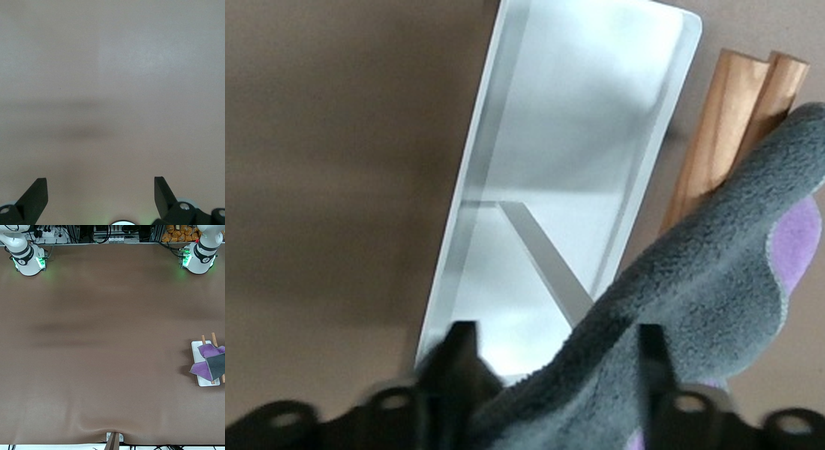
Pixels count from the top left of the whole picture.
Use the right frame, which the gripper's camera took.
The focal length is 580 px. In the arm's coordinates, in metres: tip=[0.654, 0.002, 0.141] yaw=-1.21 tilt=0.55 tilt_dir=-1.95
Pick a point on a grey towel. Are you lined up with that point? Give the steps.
Grey towel: pixel (710, 286)
Going straight down, the gripper lands at: (557, 376)
Error right in the image: about 0.056 m
Error up in the image: about 0.007 m
Image right, in the arm's axes = (cos(yaw), sin(yaw)) = (cos(-1.21), sin(-1.21)) = (0.353, -0.936)
Image up, in the arm's axes = (-sin(yaw), cos(yaw)) = (0.936, 0.353)
Move = error right * image right + error up * image up = 0.056 * (0.353, -0.936) + 0.007 * (0.936, 0.353) = (0.026, -0.050) m
New position = tip + move = (0.654, 0.002) + (0.026, -0.050) = (0.680, -0.048) m
Length of the move = sqrt(0.026^2 + (-0.050)^2) = 0.056 m
Lined up (within 0.02 m)? 0.056 >= 0.02, so no
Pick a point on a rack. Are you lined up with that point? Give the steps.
Rack: pixel (560, 134)
Going straight down, the gripper lands at: (557, 376)
Error right in the image: about 0.058 m
Error up in the image: about 0.008 m
Image right, in the arm's axes = (cos(yaw), sin(yaw)) = (cos(-1.21), sin(-1.21)) = (0.353, -0.936)
Image up, in the arm's axes = (-sin(yaw), cos(yaw)) = (0.936, 0.353)
Move = error right * image right + error up * image up = 0.058 * (0.353, -0.936) + 0.008 * (0.936, 0.353) = (0.028, -0.051) m
New position = tip + move = (0.654, 0.002) + (0.028, -0.051) = (0.682, -0.049) m
Length of the move = sqrt(0.028^2 + (-0.051)^2) = 0.058 m
Lined up (within 0.02 m)? 0.058 >= 0.02, so no
